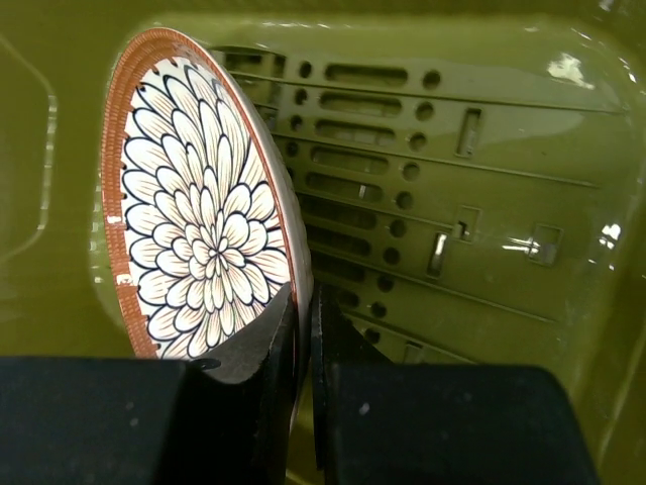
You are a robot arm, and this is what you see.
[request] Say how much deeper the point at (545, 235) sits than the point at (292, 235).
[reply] ~0.058 meters.
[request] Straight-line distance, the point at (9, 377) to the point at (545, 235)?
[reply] ~0.201 meters.
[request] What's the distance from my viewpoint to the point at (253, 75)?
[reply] ~0.249 meters.
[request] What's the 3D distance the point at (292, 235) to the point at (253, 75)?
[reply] ~0.165 meters.
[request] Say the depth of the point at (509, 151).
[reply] ~0.190 meters.
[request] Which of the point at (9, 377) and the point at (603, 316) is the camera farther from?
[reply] The point at (603, 316).
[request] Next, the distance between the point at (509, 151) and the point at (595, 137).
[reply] ~0.035 meters.
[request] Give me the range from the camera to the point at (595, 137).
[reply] ~0.173 meters.
